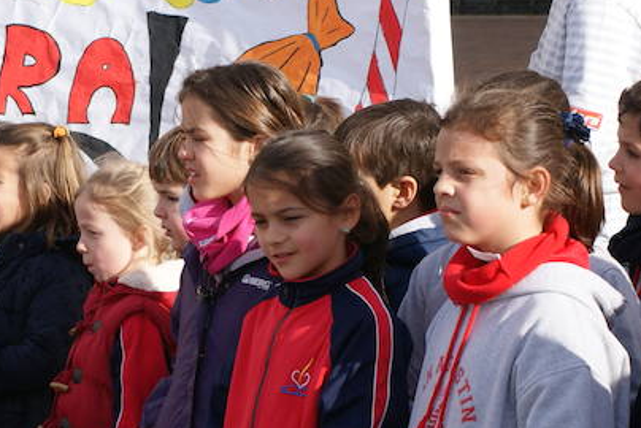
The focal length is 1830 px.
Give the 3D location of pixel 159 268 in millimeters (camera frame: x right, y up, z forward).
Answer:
(-369, -126, 4189)

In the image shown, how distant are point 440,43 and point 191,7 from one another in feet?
2.56

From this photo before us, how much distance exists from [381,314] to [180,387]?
0.50 metres

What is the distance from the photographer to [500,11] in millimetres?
23334

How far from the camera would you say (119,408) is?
13.5 ft

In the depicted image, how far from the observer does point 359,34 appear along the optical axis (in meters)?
5.31

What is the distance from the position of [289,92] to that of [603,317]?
1021 millimetres

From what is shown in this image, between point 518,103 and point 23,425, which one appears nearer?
point 518,103

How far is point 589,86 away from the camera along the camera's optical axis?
4385 millimetres

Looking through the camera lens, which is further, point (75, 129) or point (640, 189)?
point (75, 129)

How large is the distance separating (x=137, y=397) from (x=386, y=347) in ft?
2.84

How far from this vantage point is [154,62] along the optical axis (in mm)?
5484

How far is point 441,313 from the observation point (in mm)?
3413

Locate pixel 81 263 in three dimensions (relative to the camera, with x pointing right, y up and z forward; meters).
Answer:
(-0.59, -0.12, 4.50)

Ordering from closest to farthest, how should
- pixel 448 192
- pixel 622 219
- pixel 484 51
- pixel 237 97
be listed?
1. pixel 448 192
2. pixel 237 97
3. pixel 622 219
4. pixel 484 51

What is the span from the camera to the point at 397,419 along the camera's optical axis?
136 inches

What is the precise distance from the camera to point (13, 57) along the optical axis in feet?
18.2

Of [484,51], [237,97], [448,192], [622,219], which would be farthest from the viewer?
[484,51]

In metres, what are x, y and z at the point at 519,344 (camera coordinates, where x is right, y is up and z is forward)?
(0.34, -0.23, 3.20)

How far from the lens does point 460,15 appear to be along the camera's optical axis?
76.7 ft

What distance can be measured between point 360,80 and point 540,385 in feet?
7.45

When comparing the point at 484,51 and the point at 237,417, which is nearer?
the point at 237,417

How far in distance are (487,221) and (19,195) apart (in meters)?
1.62
